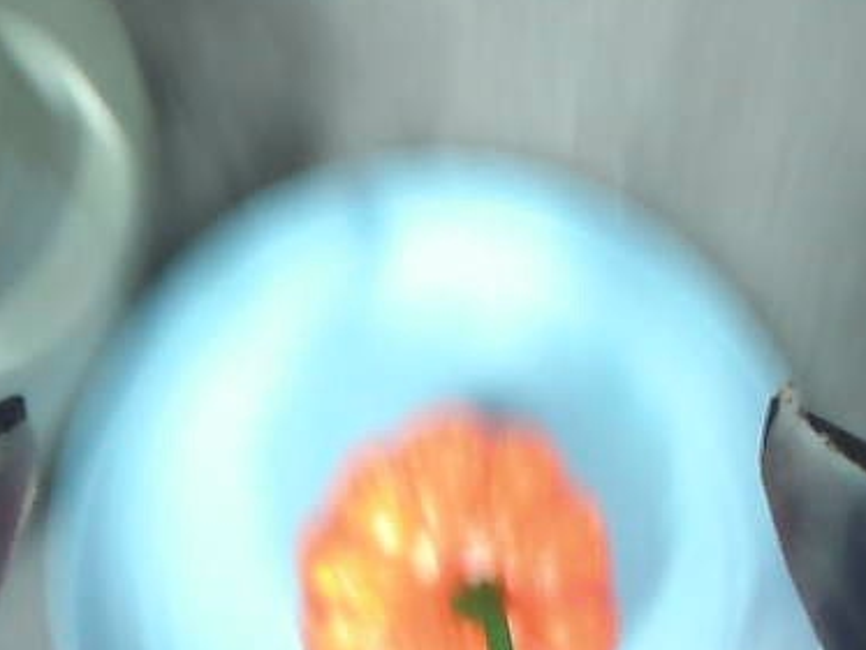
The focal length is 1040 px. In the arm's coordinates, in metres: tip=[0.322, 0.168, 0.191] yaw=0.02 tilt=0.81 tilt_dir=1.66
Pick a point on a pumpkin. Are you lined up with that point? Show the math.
Pumpkin: at (454, 551)
Where the gripper would land, going straight down: (433, 548)
Gap right in the picture: about 0.005 m
Gap up in the picture: about 0.000 m
Picture right, in the arm's axes = (cos(yaw), sin(yaw)) = (cos(0.02), sin(0.02)) = (1.000, 0.020)
Picture up, in the arm's axes = (-sin(yaw), cos(yaw)) = (-0.020, 1.000)
Move = gap right * picture right + gap up * picture up = 0.005 * (1.000, 0.020) + 0.000 * (-0.020, 1.000) = (0.005, 0.000) m
Goal = tip + move = (0.322, 0.168) + (0.005, 0.000) = (0.327, 0.168) m
Length of the move = sqrt(0.005^2 + 0.000^2) = 0.005 m
Lined up (within 0.02 m)? 0.005 < 0.02, so yes
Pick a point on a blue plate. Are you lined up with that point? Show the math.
Blue plate: at (376, 290)
Where the gripper would land, going straight down: (433, 548)
Gap right in the picture: about -0.018 m
Gap up in the picture: about 0.081 m
Picture right, in the arm's axes = (cos(yaw), sin(yaw)) = (cos(0.02), sin(0.02)) = (1.000, 0.020)
Picture up, in the arm's axes = (-sin(yaw), cos(yaw)) = (-0.020, 1.000)
Move = gap right * picture right + gap up * picture up = -0.018 * (1.000, 0.020) + 0.081 * (-0.020, 1.000) = (-0.020, 0.081) m
Goal = tip + move = (0.322, 0.168) + (-0.020, 0.081) = (0.302, 0.249) m
Length of the move = sqrt((-0.020)^2 + 0.081^2) = 0.083 m
Lined up (within 0.02 m)? 0.083 >= 0.02, so no
